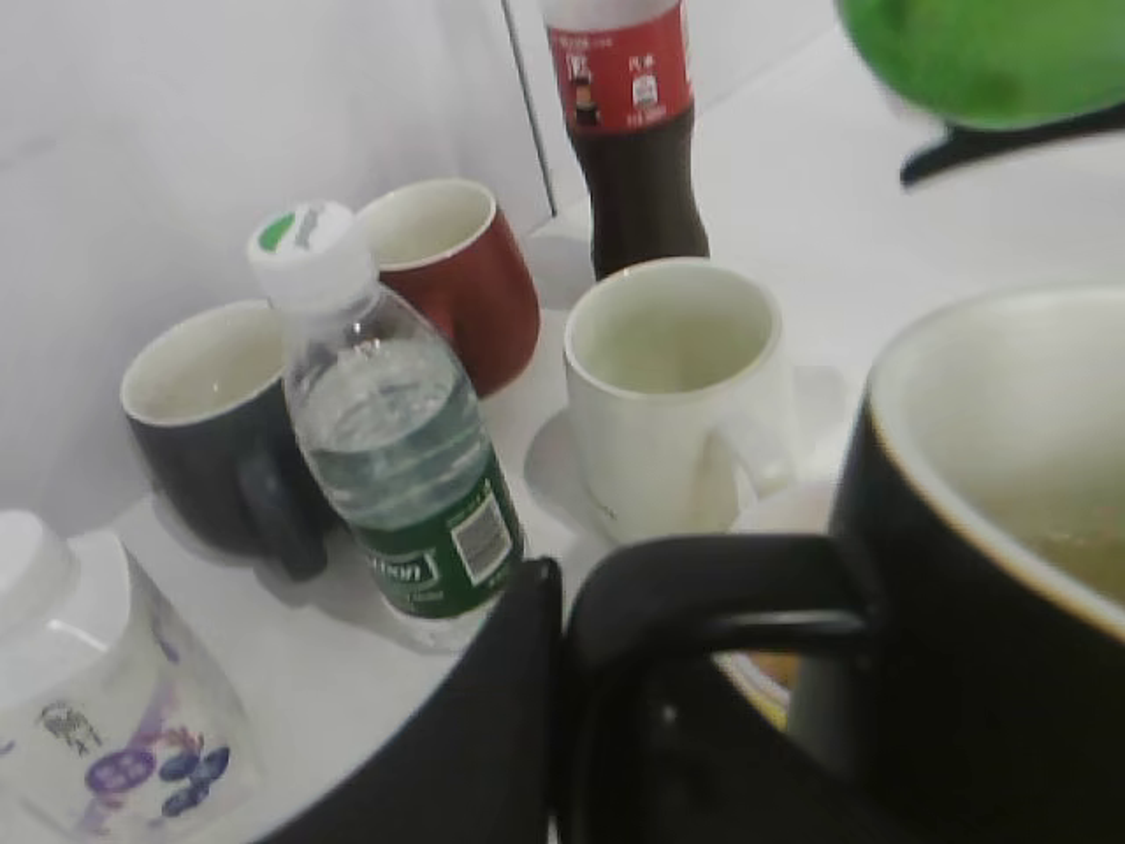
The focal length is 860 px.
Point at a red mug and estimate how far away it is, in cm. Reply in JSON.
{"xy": [459, 271], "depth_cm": 39.2}
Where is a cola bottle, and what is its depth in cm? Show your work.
Position in the image: (631, 132)
Edge pixels: (570, 139), (692, 126)
Apparent span = √((692 - 570)² + (139 - 126)²) = 123 px
Physical span ≈ 5.5 cm
Distance = focal length · physical span / apparent span = 860 · 5.5 / 123 = 38.5 cm
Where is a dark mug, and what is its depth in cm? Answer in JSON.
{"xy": [213, 424], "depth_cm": 32.1}
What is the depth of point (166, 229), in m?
0.400
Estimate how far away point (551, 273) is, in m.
0.512
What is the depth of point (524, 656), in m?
0.090
